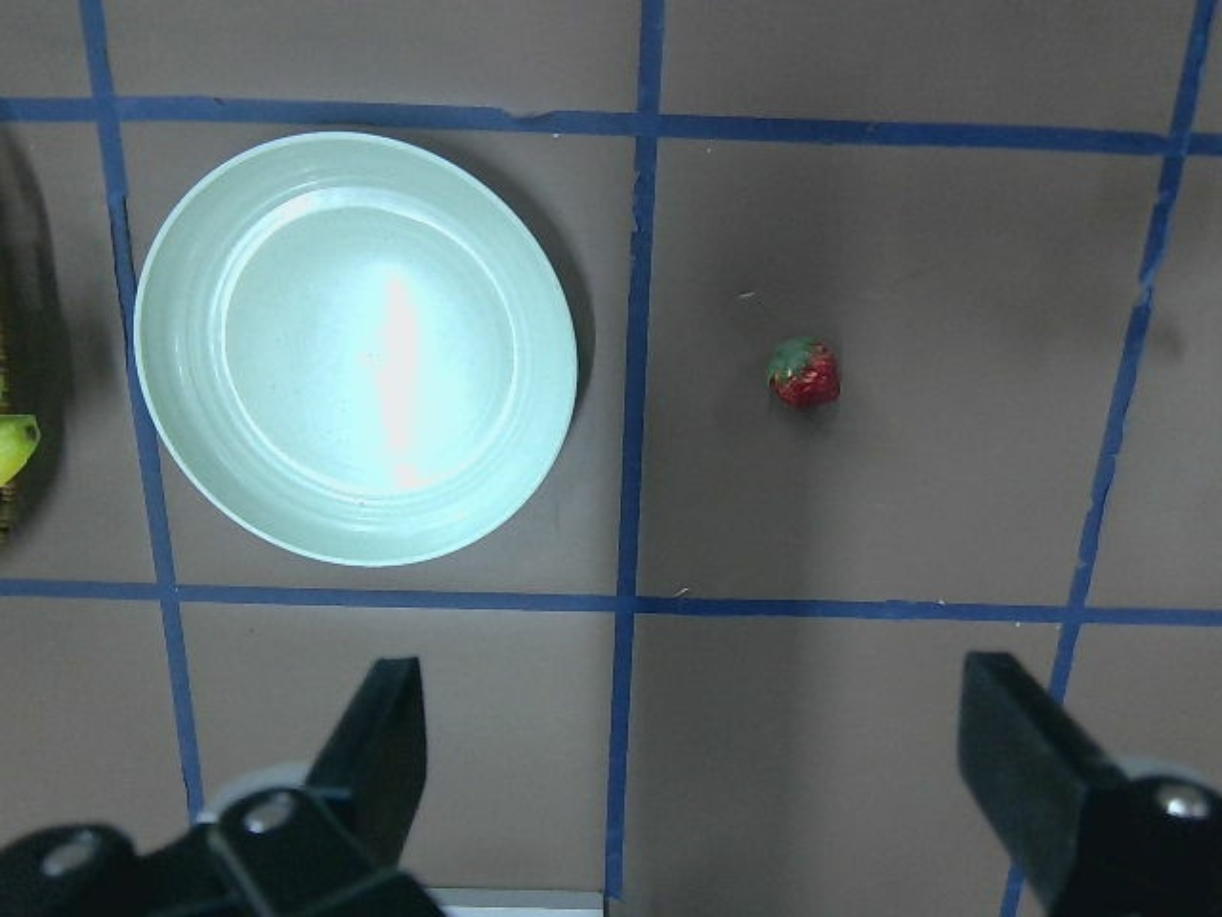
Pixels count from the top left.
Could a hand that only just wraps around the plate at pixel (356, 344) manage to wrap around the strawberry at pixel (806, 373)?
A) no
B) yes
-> B
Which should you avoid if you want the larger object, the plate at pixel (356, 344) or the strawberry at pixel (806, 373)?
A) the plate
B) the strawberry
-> B
